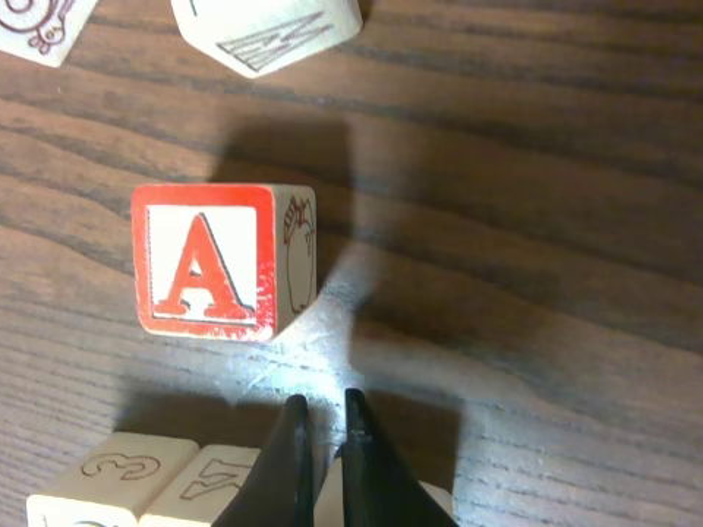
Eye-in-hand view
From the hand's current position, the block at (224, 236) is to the left.
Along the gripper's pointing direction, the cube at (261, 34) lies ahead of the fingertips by 3 cm.
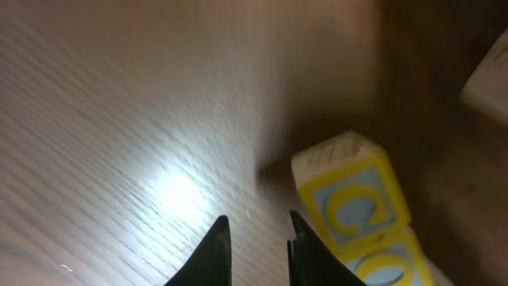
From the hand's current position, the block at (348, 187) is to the right.
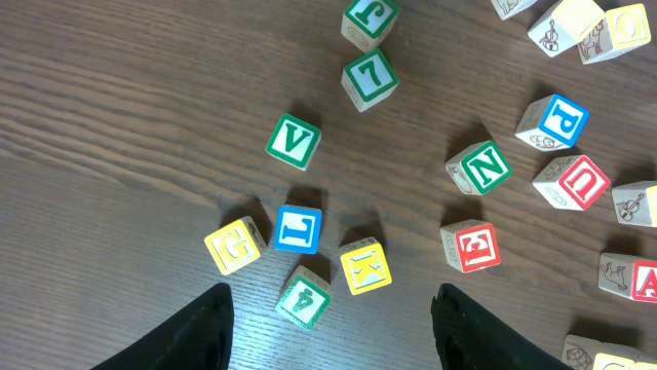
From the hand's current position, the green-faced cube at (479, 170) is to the right.
